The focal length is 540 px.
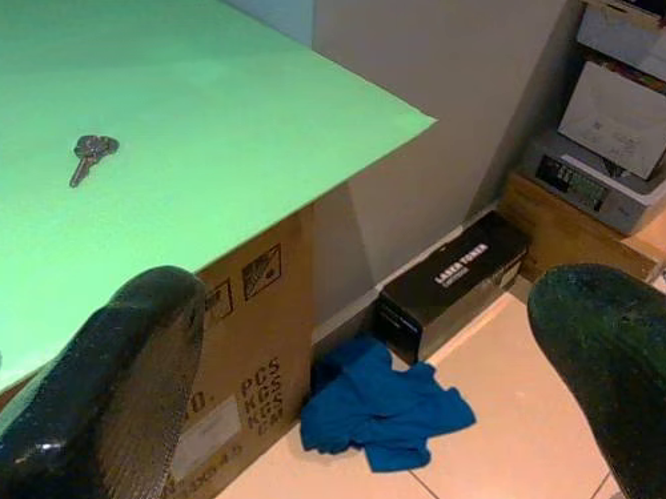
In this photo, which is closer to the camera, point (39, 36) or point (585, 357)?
point (585, 357)

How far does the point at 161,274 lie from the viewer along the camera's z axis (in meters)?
0.096

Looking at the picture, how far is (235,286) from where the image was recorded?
48.5 centimetres

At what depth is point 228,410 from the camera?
626mm

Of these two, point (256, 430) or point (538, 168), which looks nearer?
point (256, 430)

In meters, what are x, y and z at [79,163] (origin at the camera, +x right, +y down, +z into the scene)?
(-0.170, -0.058, 0.362)

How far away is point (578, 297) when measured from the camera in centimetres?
8.7

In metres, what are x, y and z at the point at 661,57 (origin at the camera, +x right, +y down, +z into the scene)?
(0.478, -0.279, 0.777)

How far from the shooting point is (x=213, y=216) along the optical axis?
33.4 cm

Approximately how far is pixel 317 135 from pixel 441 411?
1.944 feet

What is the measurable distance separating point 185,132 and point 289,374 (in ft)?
1.311

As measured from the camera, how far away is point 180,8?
54.4cm

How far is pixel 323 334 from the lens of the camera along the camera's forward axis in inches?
32.71

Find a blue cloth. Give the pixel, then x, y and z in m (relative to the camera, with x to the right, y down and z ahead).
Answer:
(384, 403), at (0.078, 0.239, 0.825)

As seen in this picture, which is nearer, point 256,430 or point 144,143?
point 144,143

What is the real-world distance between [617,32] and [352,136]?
610 mm

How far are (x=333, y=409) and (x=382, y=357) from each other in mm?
126

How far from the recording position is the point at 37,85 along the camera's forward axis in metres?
0.428
